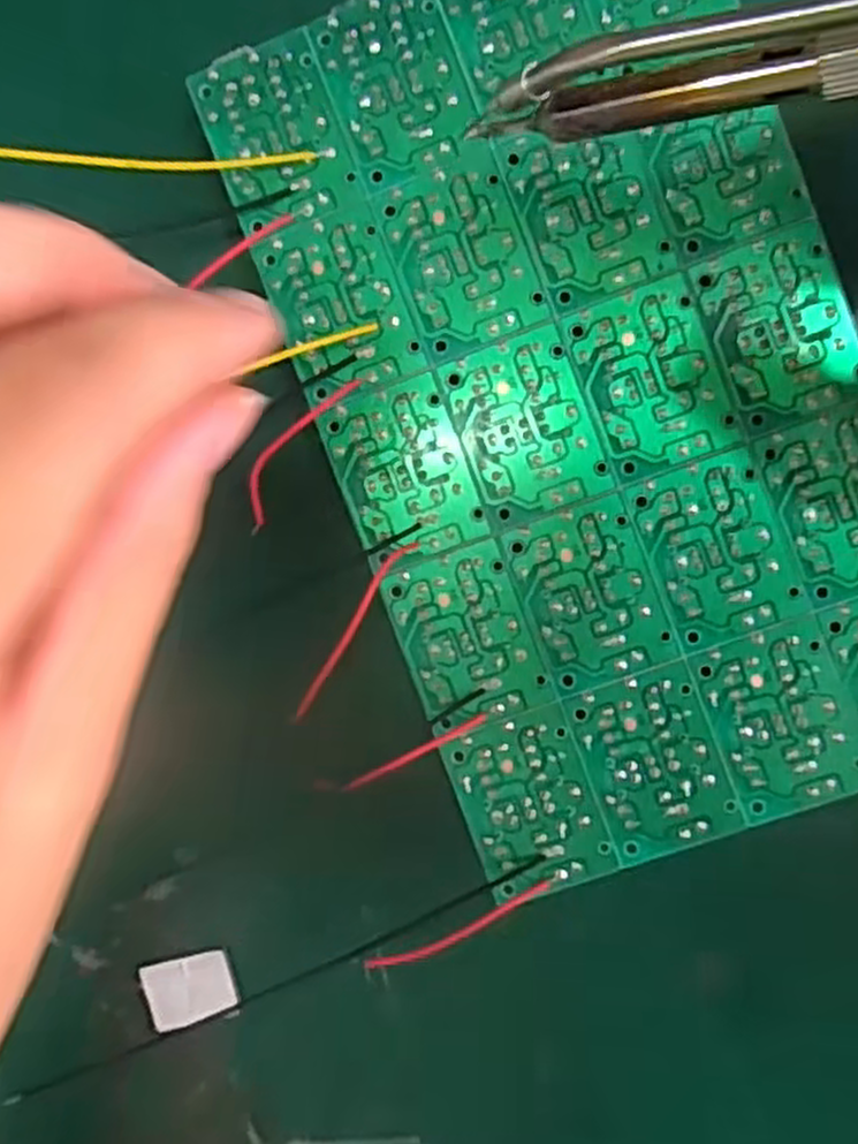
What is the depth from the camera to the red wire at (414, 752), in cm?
17.2
